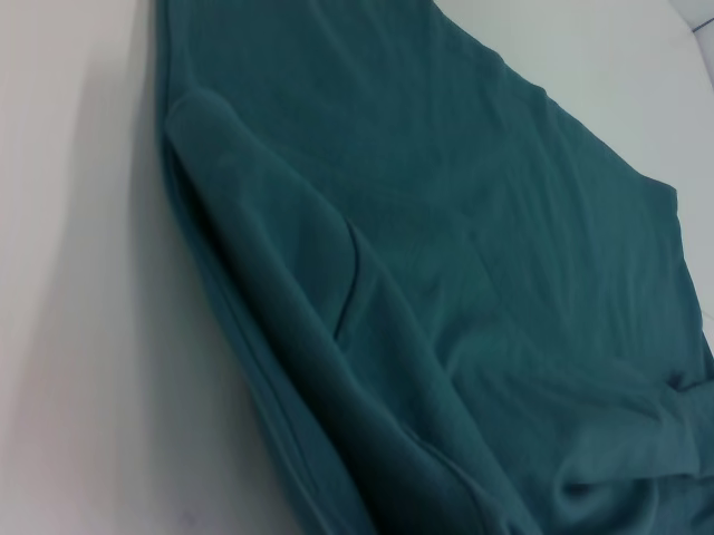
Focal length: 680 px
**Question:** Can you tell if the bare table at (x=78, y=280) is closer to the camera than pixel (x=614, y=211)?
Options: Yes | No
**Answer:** Yes

